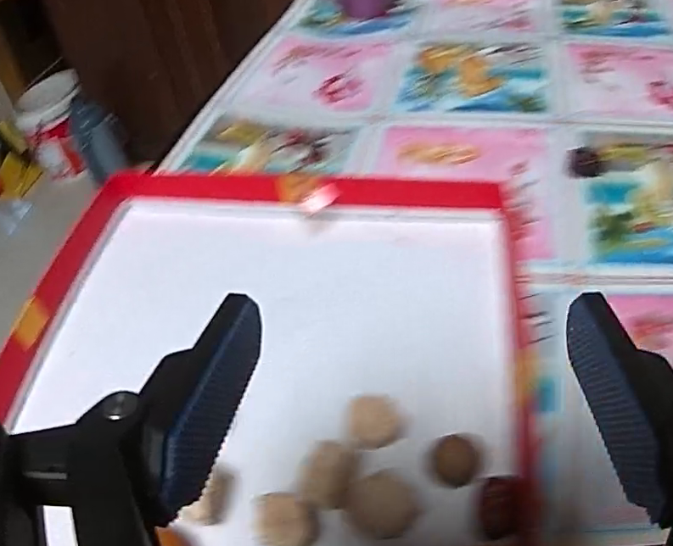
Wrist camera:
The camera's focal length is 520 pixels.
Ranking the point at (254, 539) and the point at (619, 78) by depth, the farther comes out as the point at (619, 78).
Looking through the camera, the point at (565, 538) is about 179 millimeters away.
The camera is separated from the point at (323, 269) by 294 millimeters.
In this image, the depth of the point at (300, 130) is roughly 404 millimeters.
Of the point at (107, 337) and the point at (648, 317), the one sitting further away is the point at (107, 337).
